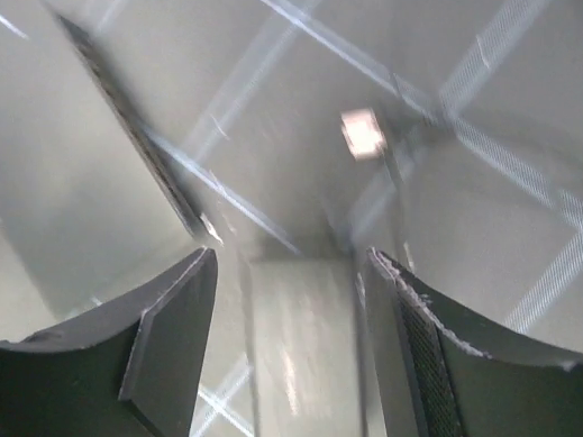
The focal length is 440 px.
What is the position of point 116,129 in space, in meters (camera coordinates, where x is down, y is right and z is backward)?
(-0.057, -0.112, -0.279)

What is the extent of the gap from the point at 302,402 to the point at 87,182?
19.3cm

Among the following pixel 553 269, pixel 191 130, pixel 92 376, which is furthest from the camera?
pixel 191 130

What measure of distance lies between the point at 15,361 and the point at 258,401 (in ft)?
0.790

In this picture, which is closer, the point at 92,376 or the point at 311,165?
the point at 92,376

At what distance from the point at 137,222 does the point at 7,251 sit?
0.318ft

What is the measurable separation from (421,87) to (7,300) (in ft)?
0.987

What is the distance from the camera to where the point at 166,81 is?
0.273 m

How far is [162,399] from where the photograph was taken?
92 millimetres

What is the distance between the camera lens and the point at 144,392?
8.2 cm

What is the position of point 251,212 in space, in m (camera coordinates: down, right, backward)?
(-0.004, -0.025, -0.268)

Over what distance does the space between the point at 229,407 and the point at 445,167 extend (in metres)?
0.194

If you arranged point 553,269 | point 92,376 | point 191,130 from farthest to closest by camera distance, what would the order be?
point 191,130
point 553,269
point 92,376

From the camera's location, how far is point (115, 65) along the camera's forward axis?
278 mm

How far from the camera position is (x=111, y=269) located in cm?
28.4

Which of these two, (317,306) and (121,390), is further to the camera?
(317,306)

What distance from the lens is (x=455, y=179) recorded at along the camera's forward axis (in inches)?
9.74

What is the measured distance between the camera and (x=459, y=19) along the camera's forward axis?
243 millimetres

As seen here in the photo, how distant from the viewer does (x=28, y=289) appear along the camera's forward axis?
0.295 meters

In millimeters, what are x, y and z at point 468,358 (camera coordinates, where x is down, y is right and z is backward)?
(22, 27, -68)

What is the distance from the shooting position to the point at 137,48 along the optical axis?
0.276 metres

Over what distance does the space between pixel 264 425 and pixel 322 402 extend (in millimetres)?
41
